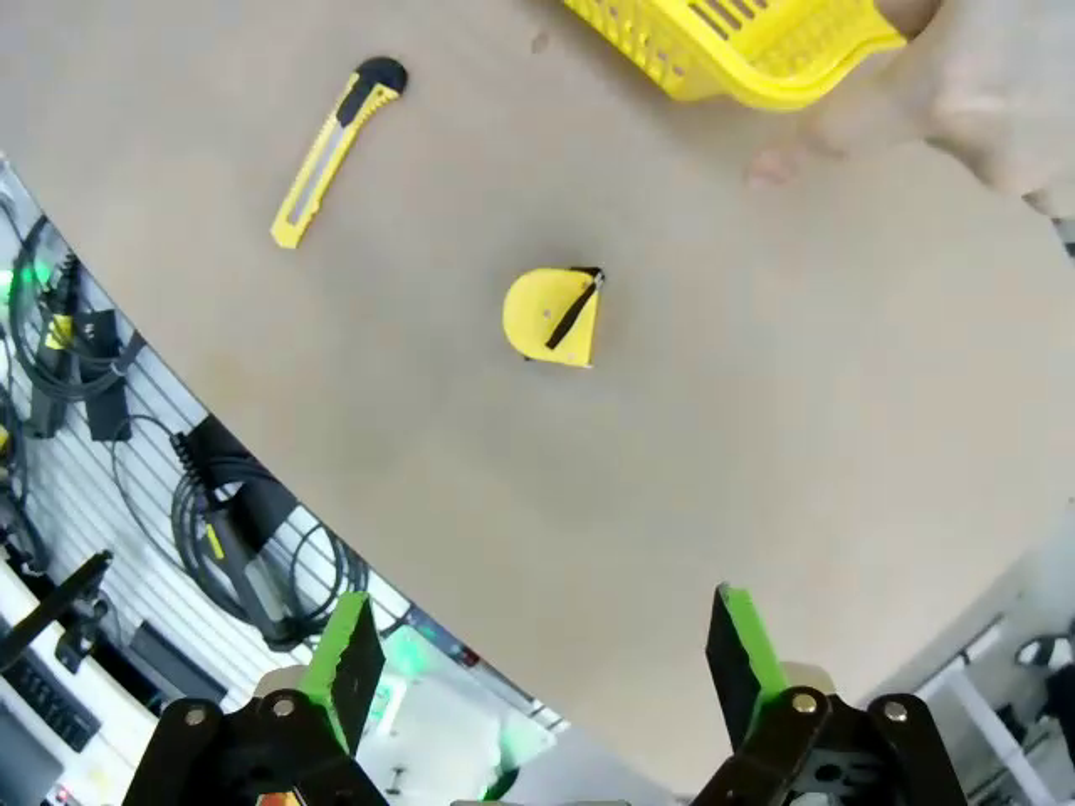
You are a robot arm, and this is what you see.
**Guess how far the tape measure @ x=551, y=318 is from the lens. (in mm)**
374 millimeters

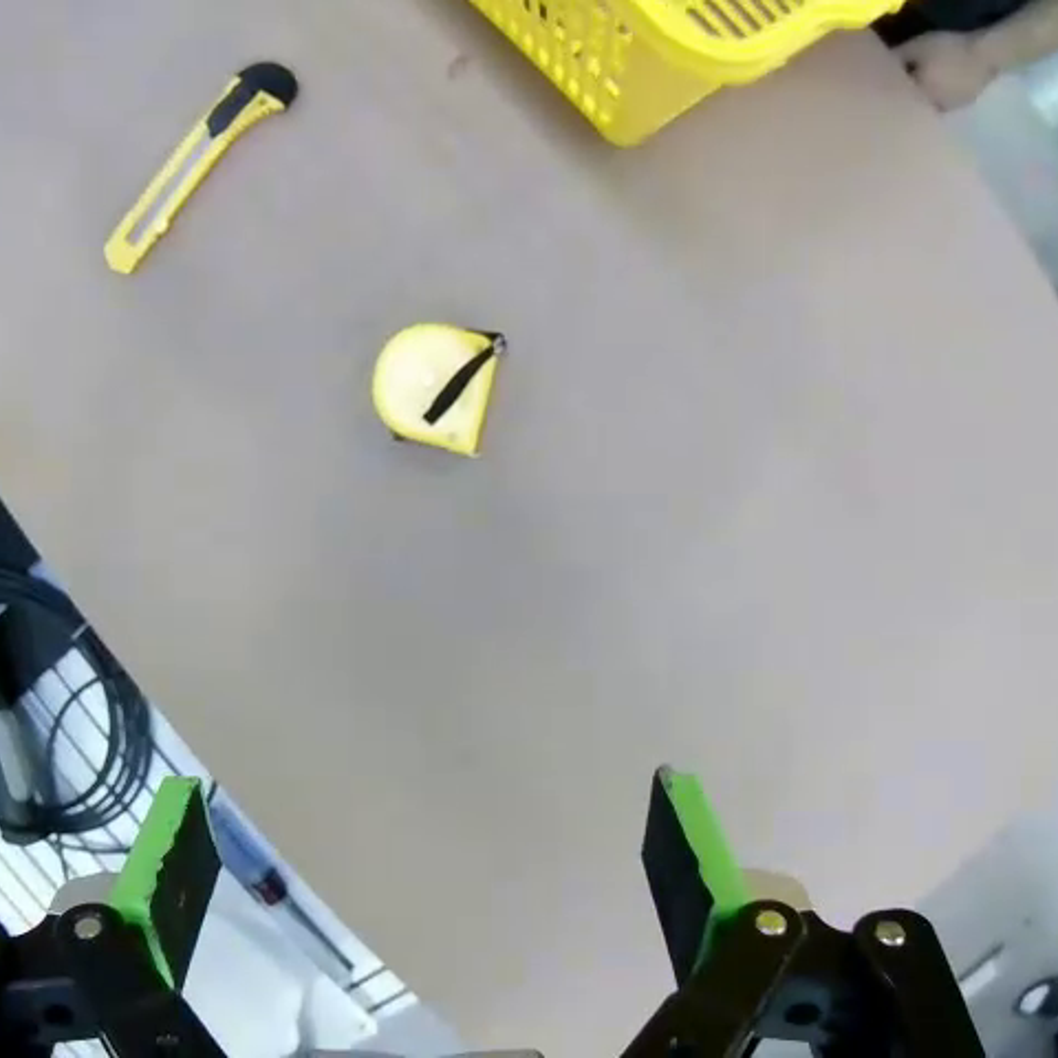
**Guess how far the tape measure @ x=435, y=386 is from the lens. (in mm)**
382 millimeters

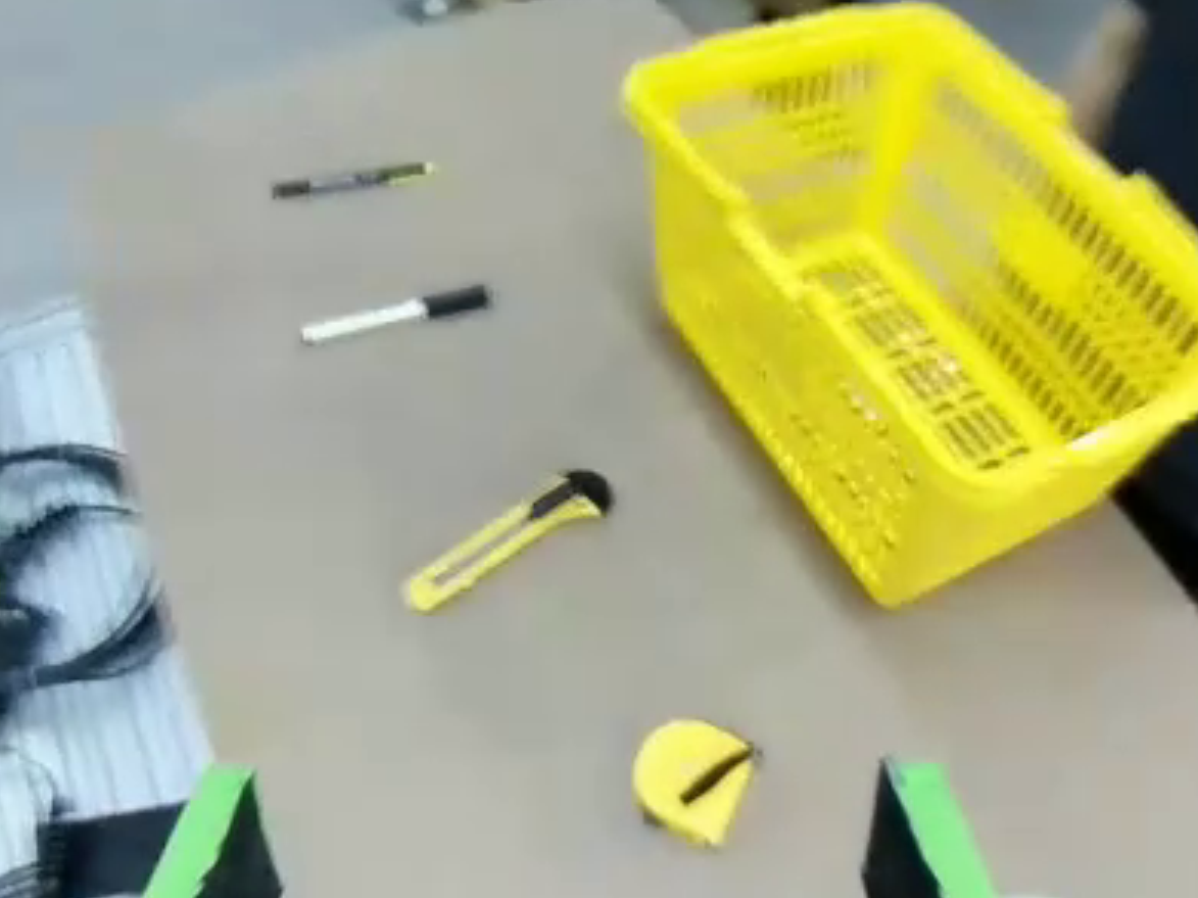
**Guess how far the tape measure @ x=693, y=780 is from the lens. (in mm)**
564 millimeters

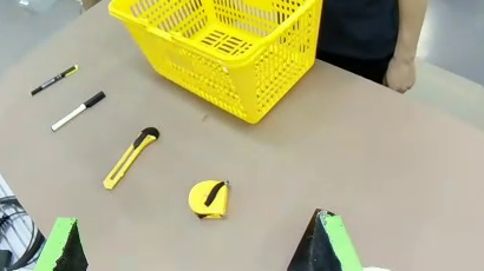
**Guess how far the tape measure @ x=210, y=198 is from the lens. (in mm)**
641 millimeters

